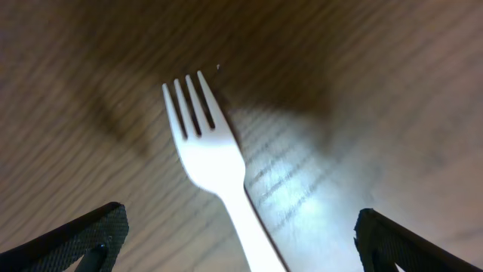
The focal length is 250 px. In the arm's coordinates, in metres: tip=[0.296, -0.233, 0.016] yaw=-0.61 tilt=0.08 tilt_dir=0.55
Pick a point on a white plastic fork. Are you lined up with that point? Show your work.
White plastic fork: pixel (208, 150)
Spot straight below the gripper: (237, 191)
Offset right in the picture ~ -0.012 m
Offset up in the picture ~ 0.022 m
Picture right, in the arm's axes = (cos(yaw), sin(yaw)) = (cos(-0.61), sin(-0.61)) = (0.820, -0.573)
Picture up, in the arm's axes = (-sin(yaw), cos(yaw)) = (0.573, 0.820)
Move = offset right * picture right + offset up * picture up = -0.012 * (0.820, -0.573) + 0.022 * (0.573, 0.820) = (0.003, 0.025) m
Goal = tip + move = (0.296, -0.233) + (0.003, 0.025) = (0.299, -0.208) m
Distance to move = sqrt(0.003**2 + 0.025**2) = 0.025 m
Lined up (within 0.02 m)? 0.025 >= 0.02, so no
